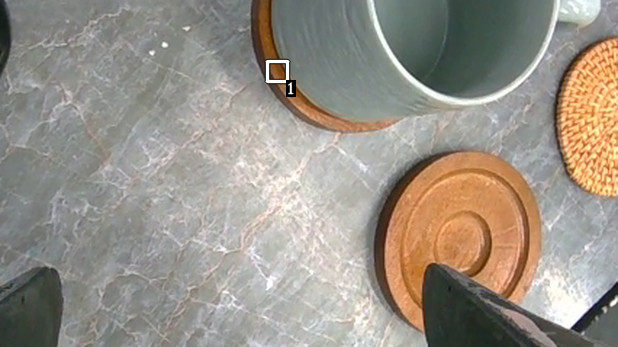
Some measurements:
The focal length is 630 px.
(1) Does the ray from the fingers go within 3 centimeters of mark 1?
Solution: No
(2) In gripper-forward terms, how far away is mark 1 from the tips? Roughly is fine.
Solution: Estimated 16 centimeters.
